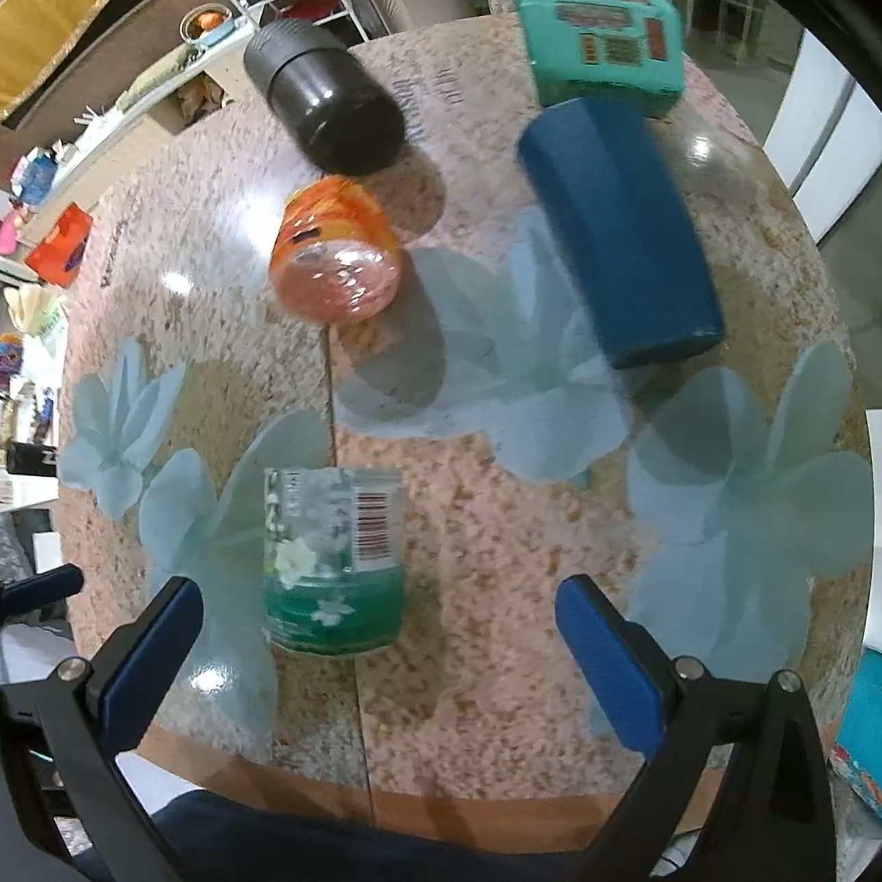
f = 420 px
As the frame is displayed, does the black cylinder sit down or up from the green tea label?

up

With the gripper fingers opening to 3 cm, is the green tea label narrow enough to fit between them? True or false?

false

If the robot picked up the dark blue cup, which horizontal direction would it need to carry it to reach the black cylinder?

left

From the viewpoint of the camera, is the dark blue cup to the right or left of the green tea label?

right

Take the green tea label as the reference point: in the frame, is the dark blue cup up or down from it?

up

